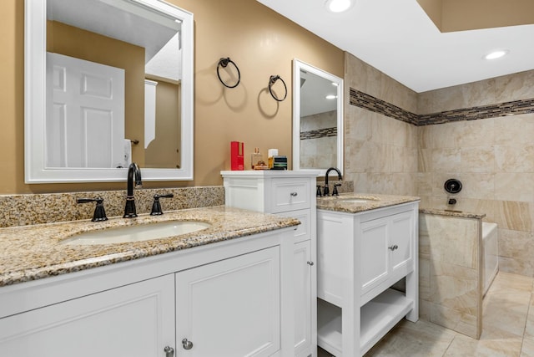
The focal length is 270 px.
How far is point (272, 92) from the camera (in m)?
1.87
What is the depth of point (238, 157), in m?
1.60
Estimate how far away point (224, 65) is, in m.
1.60
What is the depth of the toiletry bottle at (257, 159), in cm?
172.8
